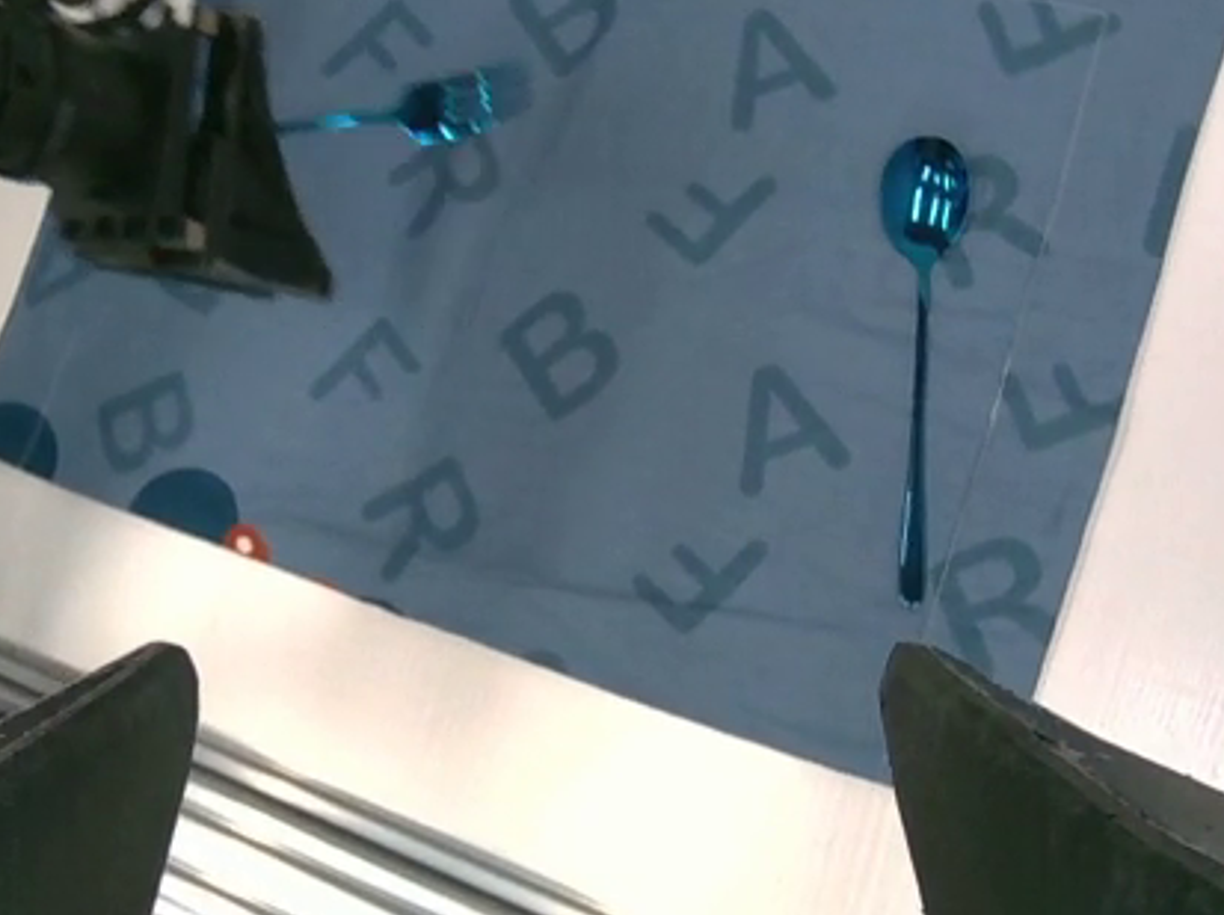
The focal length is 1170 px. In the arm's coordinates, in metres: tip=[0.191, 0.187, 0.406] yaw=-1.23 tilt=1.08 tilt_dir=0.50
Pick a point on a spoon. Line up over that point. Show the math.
Spoon: pixel (929, 182)
Going straight down, the gripper lands at: (777, 704)
Error right in the image ≈ 0.074 m
Error up in the image ≈ 0.227 m
Image right, in the arm's axes = (cos(yaw), sin(yaw)) = (cos(-1.23), sin(-1.23)) = (0.334, -0.942)
Image up, in the arm's axes = (-sin(yaw), cos(yaw)) = (0.942, 0.334)
Move = error right · image right + error up · image up = 0.074 · (0.334, -0.942) + 0.227 · (0.942, 0.334) = (0.239, 0.006) m
Target = tip + move = (0.191, 0.187) + (0.239, 0.006) = (0.430, 0.193) m
Length of the move = √(0.239² + 0.006²) = 0.239 m
Lined up to begin with (within 0.02 m)? 0.239 ≥ 0.02, so no
